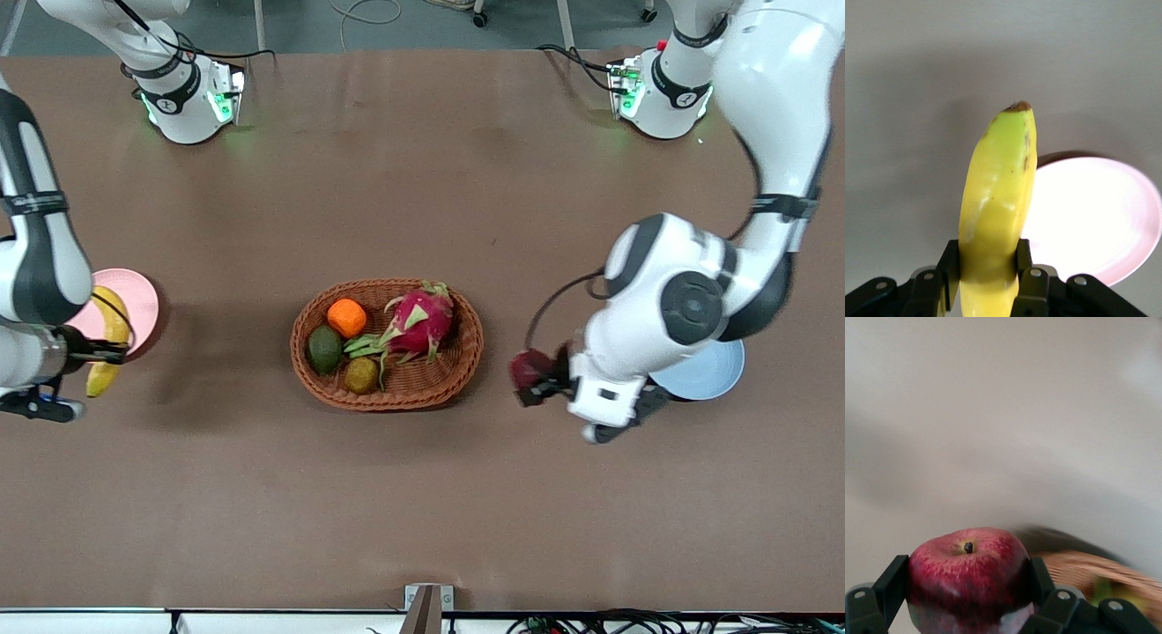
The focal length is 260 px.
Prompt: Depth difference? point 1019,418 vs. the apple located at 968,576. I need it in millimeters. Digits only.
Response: 210

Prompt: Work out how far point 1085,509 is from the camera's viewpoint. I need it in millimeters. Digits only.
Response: 388

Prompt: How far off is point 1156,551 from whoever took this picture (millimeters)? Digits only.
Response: 440

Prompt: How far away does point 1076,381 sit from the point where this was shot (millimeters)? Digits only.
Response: 338

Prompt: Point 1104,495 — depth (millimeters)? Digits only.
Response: 390

